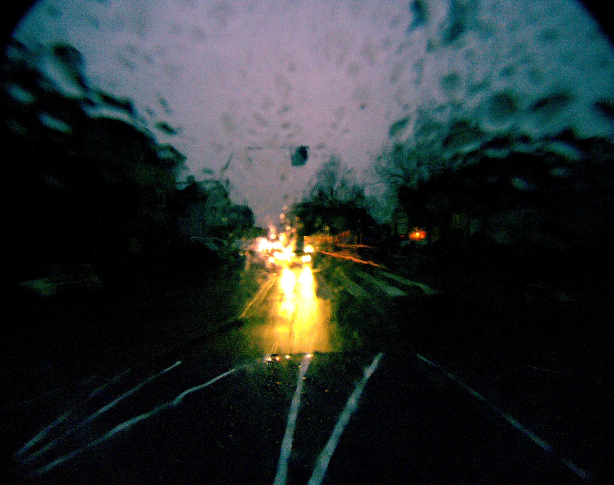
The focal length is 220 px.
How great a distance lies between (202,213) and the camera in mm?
23768

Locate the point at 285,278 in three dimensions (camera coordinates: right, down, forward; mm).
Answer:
(-1082, 1557, 10042)

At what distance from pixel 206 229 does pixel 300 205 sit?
45439 millimetres

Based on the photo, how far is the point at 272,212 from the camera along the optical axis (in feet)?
35.1

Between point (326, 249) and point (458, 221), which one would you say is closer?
point (326, 249)

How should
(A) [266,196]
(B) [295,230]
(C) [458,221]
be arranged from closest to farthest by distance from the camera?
1. (A) [266,196]
2. (C) [458,221]
3. (B) [295,230]

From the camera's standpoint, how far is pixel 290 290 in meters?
7.48

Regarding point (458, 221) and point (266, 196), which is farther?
point (458, 221)

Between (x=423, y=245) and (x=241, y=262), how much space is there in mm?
21077

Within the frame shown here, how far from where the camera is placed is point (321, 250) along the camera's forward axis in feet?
97.5

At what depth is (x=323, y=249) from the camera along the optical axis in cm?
2827

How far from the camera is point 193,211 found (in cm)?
2380

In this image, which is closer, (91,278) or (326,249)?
(91,278)

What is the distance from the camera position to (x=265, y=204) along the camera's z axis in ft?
34.8

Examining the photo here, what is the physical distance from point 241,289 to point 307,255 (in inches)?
350

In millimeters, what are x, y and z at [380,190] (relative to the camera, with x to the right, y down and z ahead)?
(4009, -3016, 11985)

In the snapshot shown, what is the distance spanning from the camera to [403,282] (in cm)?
789

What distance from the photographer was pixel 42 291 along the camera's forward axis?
4.65 m

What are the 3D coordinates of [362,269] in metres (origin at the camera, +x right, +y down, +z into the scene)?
(3.00, 1.33, 11.87)

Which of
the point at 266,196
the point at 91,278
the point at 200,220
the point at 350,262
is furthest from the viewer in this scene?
the point at 200,220

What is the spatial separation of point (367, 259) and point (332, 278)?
19.7 ft

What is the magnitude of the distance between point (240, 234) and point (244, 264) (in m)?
24.8

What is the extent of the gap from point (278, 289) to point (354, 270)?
17.1ft
